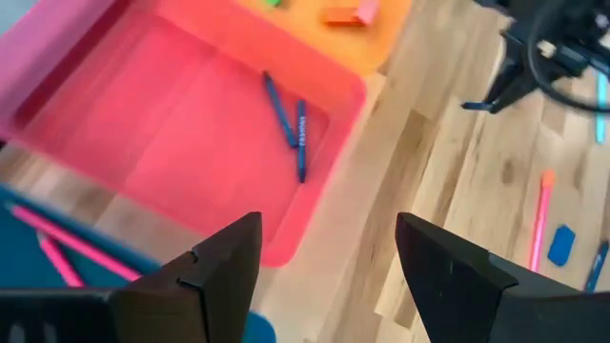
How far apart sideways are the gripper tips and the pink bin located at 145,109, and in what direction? left 16.3 centimetres
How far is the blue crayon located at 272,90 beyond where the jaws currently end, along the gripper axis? about 23.5 centimetres
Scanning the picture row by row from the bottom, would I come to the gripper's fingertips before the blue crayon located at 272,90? yes
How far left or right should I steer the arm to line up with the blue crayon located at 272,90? left 4.7 centimetres
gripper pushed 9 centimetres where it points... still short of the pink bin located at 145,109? yes
